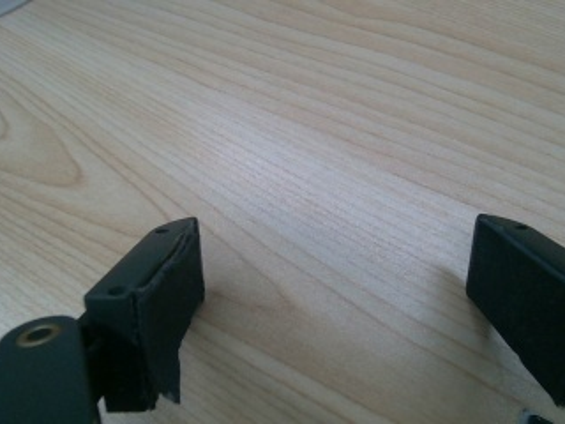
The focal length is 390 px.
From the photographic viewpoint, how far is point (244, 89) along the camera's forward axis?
0.479 feet

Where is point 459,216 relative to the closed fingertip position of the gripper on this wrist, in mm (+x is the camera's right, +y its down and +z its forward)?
(39, -5, 3)

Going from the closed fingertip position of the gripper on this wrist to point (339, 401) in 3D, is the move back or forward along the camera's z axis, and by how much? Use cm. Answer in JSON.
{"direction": "back", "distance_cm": 2.0}

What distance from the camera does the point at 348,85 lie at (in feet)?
0.472

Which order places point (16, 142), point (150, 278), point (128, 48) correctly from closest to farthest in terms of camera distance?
1. point (150, 278)
2. point (16, 142)
3. point (128, 48)

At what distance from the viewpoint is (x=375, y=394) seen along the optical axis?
9.2 cm

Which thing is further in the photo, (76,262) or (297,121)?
(297,121)

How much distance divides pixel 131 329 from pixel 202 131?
0.289ft

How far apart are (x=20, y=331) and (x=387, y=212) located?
0.306ft

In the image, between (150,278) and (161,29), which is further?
(161,29)

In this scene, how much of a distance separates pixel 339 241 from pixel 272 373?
41 millimetres

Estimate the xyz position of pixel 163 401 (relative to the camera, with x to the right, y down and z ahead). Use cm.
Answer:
(-2.9, 4.7, 9.6)

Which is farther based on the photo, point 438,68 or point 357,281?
point 438,68

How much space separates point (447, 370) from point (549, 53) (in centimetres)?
13.4

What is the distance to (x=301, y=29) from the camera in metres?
0.162

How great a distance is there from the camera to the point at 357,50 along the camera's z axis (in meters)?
0.154

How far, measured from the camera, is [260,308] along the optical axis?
105 mm

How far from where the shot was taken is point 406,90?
0.463ft

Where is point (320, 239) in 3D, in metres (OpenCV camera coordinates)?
(0.011, 0.008, 0.114)

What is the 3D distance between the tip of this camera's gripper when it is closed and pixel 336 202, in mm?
12

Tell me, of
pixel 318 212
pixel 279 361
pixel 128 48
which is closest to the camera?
pixel 279 361

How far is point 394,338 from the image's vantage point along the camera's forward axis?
99 millimetres

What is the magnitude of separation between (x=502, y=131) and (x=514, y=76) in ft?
0.098

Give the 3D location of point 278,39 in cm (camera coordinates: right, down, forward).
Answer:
(-0.2, -7.2, 15.9)

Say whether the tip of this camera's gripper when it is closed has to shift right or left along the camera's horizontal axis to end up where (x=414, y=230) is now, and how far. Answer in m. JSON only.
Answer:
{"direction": "right", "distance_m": 0.024}

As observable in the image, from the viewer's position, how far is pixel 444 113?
0.442 feet

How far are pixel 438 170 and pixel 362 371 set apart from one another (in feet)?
0.224
